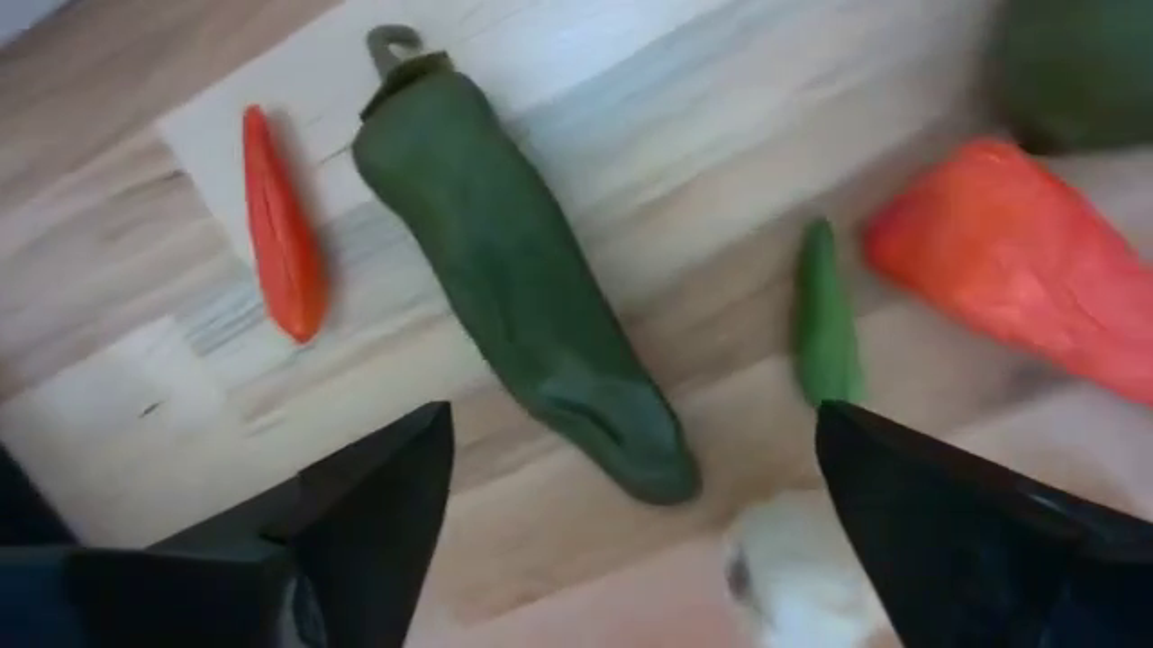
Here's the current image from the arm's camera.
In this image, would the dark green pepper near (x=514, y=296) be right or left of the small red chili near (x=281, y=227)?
right
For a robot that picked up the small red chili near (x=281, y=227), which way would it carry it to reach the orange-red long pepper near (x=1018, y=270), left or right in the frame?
right
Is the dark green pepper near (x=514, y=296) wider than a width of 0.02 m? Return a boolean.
True
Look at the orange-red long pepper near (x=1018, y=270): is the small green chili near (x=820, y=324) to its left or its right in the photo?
left
